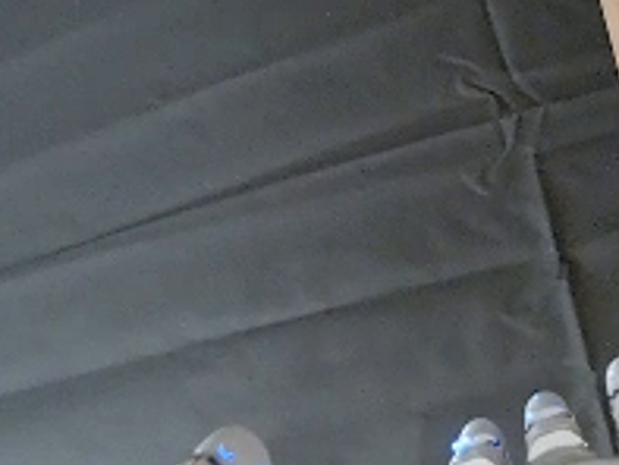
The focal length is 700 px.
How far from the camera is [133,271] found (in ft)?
1.984

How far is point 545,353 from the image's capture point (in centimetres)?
49.4

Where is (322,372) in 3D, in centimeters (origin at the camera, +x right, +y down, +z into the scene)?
(1.3, 10.0, 54.1)

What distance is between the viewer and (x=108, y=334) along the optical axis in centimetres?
59.9

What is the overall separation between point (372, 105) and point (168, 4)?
0.197 meters

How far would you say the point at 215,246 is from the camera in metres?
0.588

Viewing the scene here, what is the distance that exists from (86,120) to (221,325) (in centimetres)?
20.3

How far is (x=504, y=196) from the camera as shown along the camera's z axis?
1.733 feet

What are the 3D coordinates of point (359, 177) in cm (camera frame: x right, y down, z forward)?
(4.4, -3.9, 56.5)

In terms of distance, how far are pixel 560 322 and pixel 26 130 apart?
0.469 meters

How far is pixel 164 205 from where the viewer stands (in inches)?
23.96

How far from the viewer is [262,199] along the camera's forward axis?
0.585 m

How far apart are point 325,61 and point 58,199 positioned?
246 mm

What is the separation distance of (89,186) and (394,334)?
0.923 feet

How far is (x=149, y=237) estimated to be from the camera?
607 mm

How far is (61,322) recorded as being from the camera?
61.4 cm

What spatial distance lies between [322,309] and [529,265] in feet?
0.538

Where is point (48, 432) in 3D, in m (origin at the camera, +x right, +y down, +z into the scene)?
(-0.199, 0.148, 0.597)
